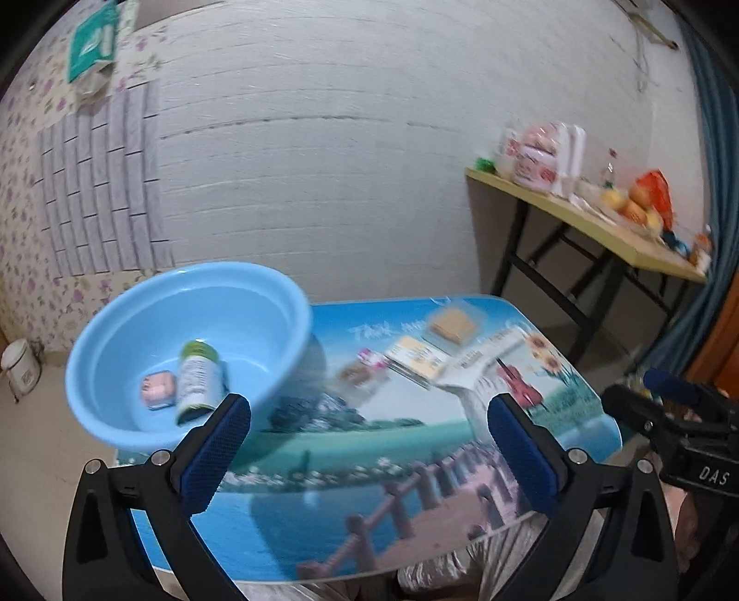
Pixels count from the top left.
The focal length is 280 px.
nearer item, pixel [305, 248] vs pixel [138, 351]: Pixel [138, 351]
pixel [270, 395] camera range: 0.170 m
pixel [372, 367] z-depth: 0.302 m
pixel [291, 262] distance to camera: 0.823 m
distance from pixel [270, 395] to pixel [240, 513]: 0.115 m
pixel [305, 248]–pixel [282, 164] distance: 0.260 m
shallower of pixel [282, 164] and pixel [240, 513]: Pixel [240, 513]
